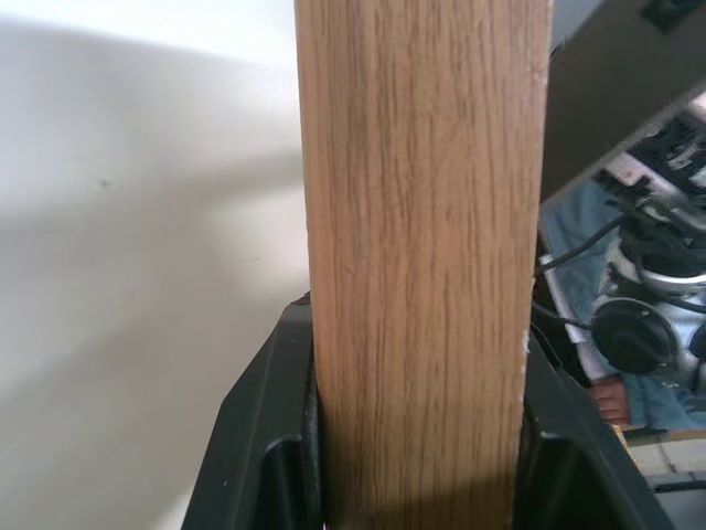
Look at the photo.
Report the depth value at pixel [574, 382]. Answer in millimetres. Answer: Roughly 66 millimetres.
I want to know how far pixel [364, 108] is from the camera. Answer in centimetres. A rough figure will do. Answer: It's about 6 centimetres away.
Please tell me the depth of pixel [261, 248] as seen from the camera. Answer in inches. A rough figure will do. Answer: That's 9 inches.
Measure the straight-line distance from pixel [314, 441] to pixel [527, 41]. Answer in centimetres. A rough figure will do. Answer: My estimate is 6 centimetres.
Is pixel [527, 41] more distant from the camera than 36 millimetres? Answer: yes
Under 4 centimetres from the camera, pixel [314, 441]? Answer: no
